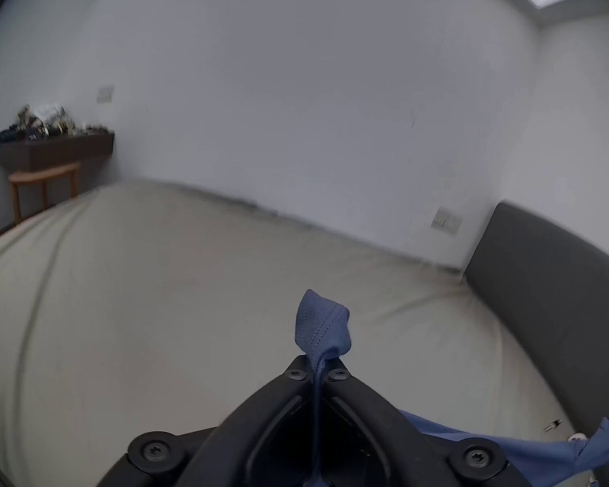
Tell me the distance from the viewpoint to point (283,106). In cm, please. I'd estimate 95.2 centimetres.
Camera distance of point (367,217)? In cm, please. Roughly 112.7 centimetres.
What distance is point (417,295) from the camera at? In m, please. It's about 0.783 metres away.
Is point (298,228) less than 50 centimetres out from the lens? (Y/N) N
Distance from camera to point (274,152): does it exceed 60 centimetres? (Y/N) Y
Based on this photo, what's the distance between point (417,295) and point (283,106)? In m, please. Roughly 0.998 metres.
